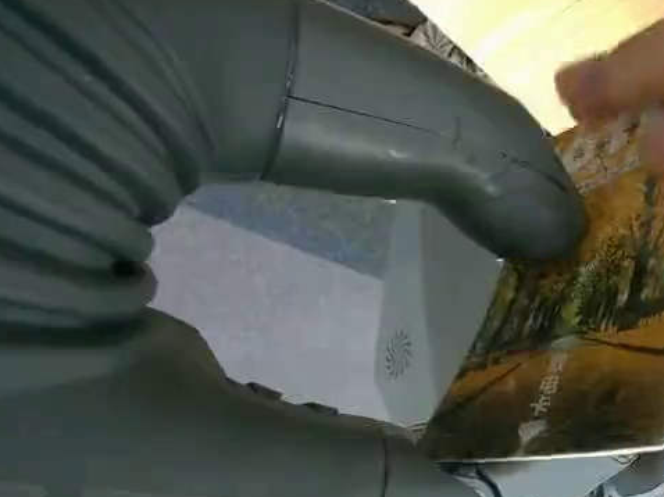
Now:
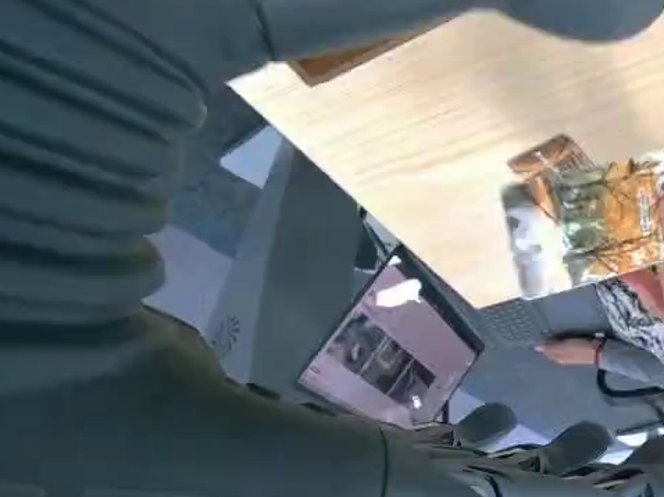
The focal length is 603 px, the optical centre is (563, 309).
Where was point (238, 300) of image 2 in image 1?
[402, 314]
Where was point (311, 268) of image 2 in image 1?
[462, 269]
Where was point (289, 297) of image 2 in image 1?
[451, 302]
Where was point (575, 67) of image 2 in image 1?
out of view
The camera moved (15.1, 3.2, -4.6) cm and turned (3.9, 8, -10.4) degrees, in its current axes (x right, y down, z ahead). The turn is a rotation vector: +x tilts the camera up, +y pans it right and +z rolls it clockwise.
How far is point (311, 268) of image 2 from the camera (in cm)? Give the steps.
Same point in image 1: (462, 269)
Lens distortion: small
Corrected for the turn = (462, 269) rotated by (-3.9, -8, 10.4) degrees = (379, 283)
Shift in x = 379 - 311 = 68 px
Pixels from centre = 379 - 563 = -184 px
Depth = (focal length * move right - pixels from centre * move ahead) / shift = (603 * 15.1 - (-184) * (-4.6)) / 68 = (9105.3 - 846.4) / 68 = 8258.9 / 68 = 121.5 cm
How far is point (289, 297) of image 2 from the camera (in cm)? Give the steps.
Same point in image 1: (451, 302)
Lens distortion: small
Corrected for the turn = (451, 302) rotated by (-3.9, -8, 10.4) degrees = (361, 315)
Shift in x = 361 - 289 = 72 px
Pixels from centre = 361 - 563 = -202 px
Depth = (focal length * move right - pixels from centre * move ahead) / shift = (603 * 15.1 - (-202) * (-4.6)) / 72 = (9105.3 - 929.2) / 72 = 8176.1 / 72 = 113.6 cm
